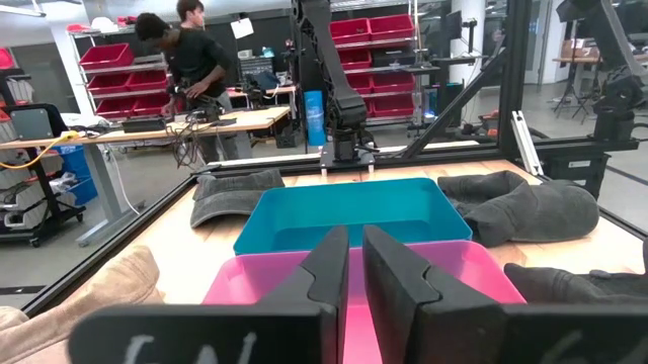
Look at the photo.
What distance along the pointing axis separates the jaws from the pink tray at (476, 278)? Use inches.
7.2
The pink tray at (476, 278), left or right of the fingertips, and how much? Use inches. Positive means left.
-5.5
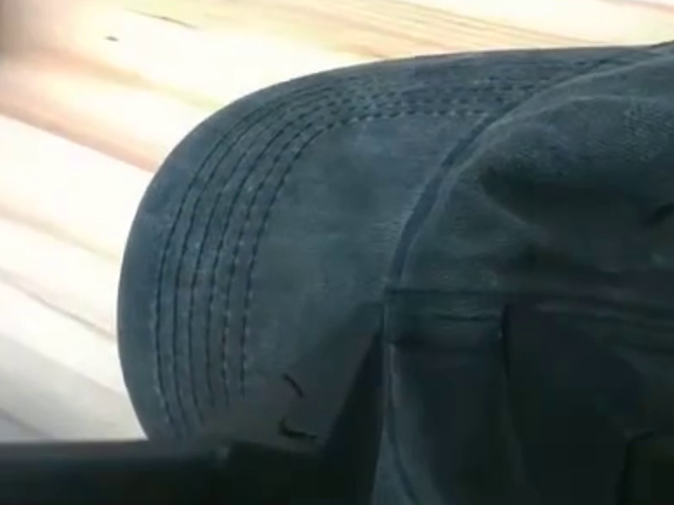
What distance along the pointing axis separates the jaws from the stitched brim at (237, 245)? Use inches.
1.4
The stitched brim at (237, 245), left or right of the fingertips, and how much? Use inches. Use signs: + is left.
2.0
